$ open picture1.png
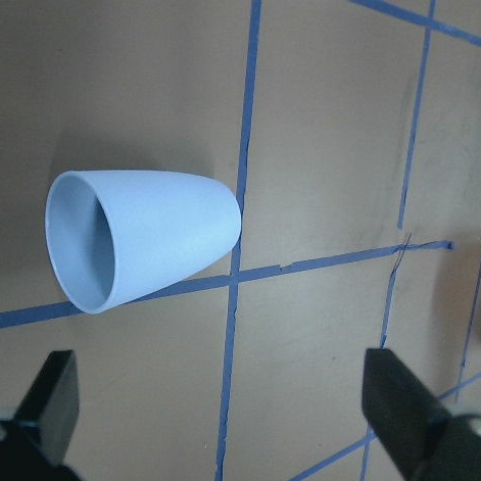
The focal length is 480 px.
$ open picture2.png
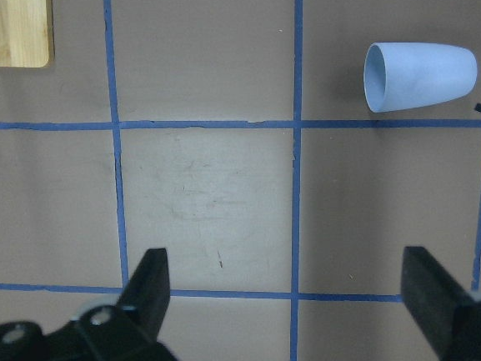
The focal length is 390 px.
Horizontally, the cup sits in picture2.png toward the right.
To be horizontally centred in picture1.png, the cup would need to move right.
